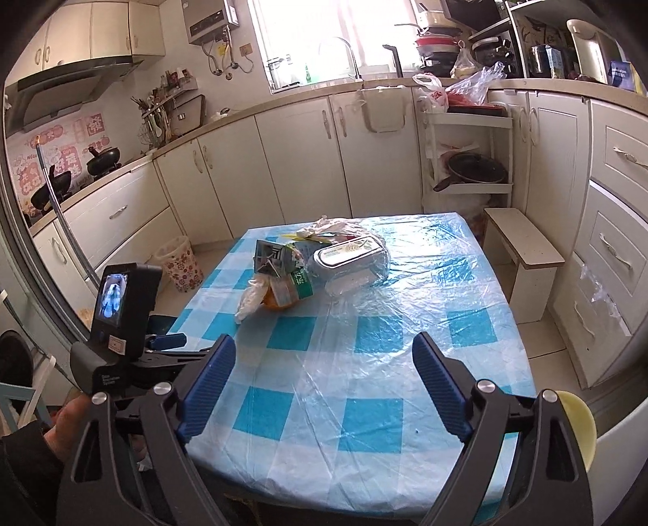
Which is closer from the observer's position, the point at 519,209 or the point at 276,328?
the point at 276,328

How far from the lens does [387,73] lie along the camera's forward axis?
1.147 m

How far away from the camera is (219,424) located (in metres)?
0.211

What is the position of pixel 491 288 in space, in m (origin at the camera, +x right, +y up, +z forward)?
(0.229, -0.024, 0.285)

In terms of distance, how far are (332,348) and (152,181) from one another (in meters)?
1.549

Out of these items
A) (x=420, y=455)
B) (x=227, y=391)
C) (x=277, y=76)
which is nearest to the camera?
(x=420, y=455)

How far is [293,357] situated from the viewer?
277mm

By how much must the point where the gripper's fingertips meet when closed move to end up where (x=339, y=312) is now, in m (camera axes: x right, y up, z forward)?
(0.019, -0.018, 0.194)

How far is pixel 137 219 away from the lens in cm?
110.2

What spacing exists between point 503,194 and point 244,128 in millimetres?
1242

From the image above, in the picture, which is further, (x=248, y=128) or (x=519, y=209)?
(x=248, y=128)

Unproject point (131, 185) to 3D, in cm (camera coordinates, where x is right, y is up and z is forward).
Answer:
(-109.3, 48.0, 102.9)

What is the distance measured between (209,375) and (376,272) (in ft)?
0.926

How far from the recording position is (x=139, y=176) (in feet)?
3.549

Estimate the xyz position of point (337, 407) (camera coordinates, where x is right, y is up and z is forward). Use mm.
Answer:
(12, -132, 214)

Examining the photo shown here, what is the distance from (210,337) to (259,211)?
1109mm

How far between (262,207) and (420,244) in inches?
42.69

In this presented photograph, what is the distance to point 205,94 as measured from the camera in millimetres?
1350

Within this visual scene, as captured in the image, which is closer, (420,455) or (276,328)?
(420,455)

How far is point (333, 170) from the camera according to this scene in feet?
3.695

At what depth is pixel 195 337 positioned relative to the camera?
0.328m

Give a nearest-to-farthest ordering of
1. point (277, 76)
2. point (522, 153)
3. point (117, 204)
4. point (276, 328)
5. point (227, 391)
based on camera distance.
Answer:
1. point (227, 391)
2. point (276, 328)
3. point (522, 153)
4. point (117, 204)
5. point (277, 76)

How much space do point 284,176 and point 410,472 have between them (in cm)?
125.6

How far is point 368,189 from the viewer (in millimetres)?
1154

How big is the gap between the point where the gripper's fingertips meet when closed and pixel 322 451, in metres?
0.132

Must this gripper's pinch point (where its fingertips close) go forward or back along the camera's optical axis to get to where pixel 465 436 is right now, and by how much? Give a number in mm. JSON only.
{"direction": "back", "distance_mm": 73}

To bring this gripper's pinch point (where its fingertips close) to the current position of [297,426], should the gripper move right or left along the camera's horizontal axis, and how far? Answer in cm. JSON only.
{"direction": "left", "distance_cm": 2.7}
